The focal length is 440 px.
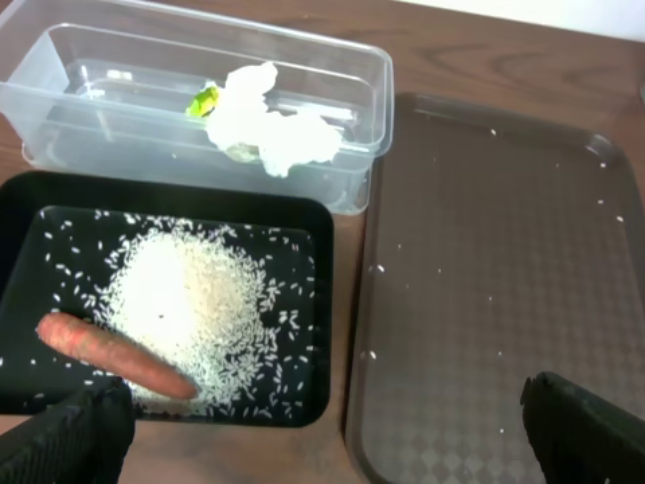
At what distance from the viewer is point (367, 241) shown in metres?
0.413

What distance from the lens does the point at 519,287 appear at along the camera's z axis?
41.5cm

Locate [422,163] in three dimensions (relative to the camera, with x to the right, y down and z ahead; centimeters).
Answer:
(10.8, -8.5, 47.0)

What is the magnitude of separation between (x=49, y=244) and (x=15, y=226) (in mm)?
28

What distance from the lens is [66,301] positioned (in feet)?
1.148

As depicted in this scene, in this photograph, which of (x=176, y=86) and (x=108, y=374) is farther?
(x=176, y=86)

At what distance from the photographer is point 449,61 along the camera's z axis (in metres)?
0.557

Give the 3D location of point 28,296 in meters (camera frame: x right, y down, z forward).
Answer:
(-0.235, 0.044, 0.348)

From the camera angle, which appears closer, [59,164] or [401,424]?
[401,424]

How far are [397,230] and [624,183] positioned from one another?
0.284 m

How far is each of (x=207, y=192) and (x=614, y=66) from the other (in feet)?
1.938

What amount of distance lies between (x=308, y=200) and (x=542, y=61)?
42.4 centimetres

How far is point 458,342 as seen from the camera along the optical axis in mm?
382

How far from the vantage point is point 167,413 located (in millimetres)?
324

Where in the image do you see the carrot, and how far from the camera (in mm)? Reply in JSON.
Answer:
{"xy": [114, 355], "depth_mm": 316}

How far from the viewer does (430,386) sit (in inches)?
14.19

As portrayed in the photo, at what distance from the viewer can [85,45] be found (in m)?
0.414

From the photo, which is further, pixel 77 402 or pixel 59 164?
pixel 59 164
